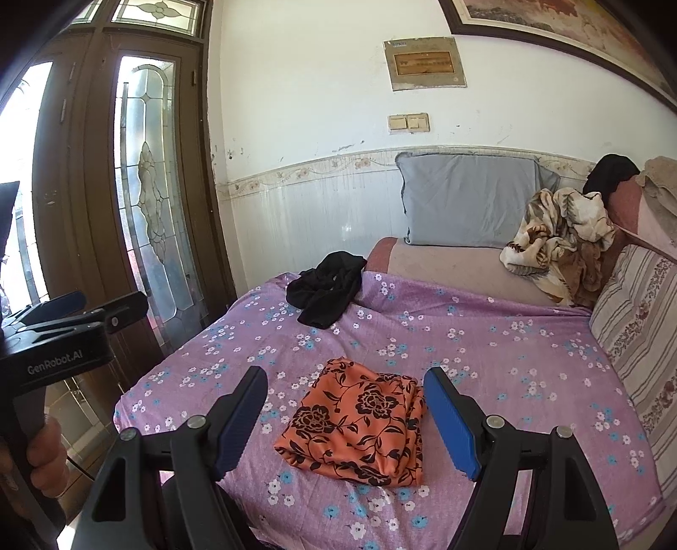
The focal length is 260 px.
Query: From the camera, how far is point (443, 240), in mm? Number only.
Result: 900
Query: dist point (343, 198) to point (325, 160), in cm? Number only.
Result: 20
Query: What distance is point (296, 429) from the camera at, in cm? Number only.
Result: 38
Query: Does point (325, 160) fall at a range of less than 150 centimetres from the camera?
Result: yes
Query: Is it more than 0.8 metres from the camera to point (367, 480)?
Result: no
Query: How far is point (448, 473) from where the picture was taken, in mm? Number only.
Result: 323
